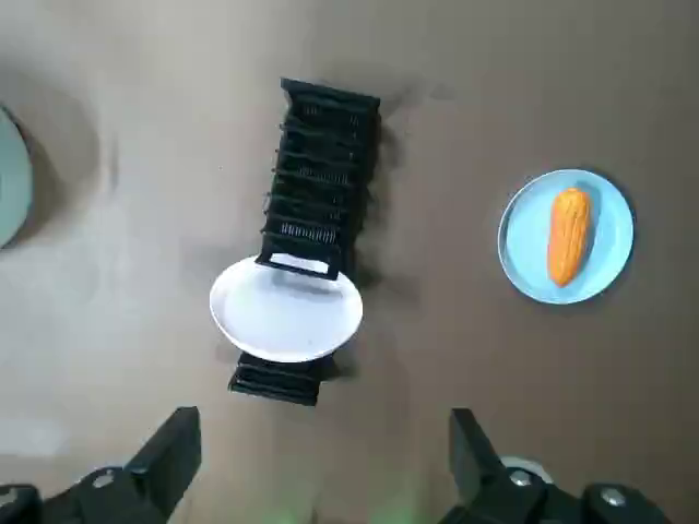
Depth estimate for the spot at [209, 380], please. Give it in inches. Round it. Return JSON.
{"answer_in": 25}
Tell me how far into the scene the spot at [301, 135] sits, measured from the camera. Give it in inches. Round it. Return JSON.
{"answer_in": 22}
How far is the spot at [573, 425] from the spot at [48, 79]? Give it in inches. Round it. Return JSON.
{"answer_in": 36}
Can you tell how far the spot at [48, 79] is from the camera? Give it in inches. Round it. Return JSON.
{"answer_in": 22}
